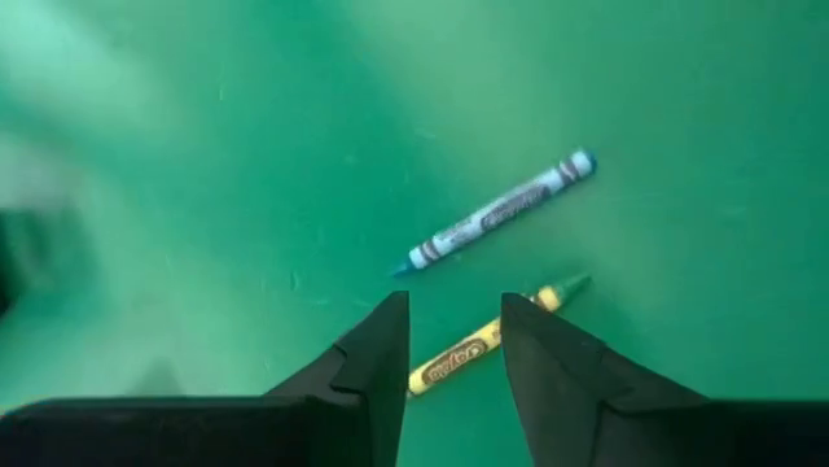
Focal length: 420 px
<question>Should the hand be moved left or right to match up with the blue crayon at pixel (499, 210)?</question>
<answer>right</answer>
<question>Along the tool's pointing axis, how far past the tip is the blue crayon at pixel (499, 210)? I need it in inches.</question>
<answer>2.4in</answer>
